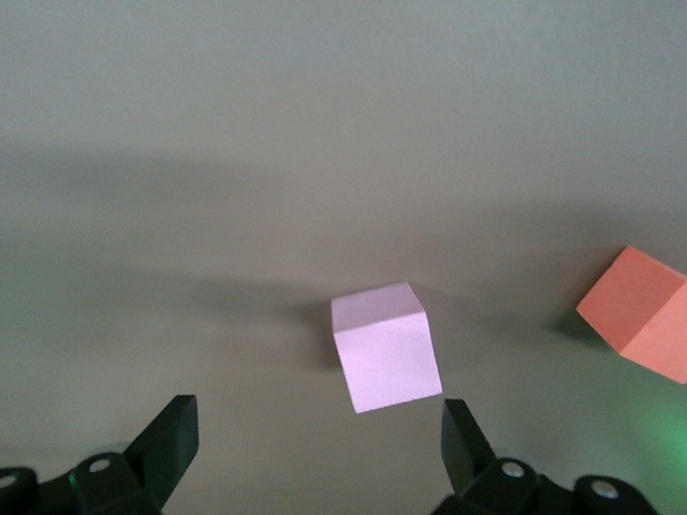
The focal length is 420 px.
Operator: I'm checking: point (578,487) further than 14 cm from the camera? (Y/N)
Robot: N
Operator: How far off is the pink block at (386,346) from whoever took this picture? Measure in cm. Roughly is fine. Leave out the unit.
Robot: 26
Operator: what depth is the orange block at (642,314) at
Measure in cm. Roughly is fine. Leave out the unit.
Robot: 27
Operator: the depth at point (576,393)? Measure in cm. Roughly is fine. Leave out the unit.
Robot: 35
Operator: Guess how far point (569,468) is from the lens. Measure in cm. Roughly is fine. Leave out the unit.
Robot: 39
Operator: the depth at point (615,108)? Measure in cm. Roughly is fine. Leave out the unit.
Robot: 26
